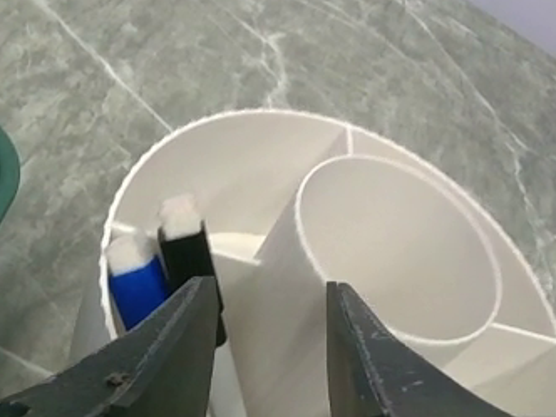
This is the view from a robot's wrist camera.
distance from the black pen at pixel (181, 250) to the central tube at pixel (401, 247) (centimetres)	7.0
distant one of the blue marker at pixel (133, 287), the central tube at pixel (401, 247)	central tube
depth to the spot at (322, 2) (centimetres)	49.8
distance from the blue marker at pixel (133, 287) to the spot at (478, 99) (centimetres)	39.5
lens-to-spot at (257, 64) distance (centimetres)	41.3
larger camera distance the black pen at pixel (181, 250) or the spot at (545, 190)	spot at (545, 190)
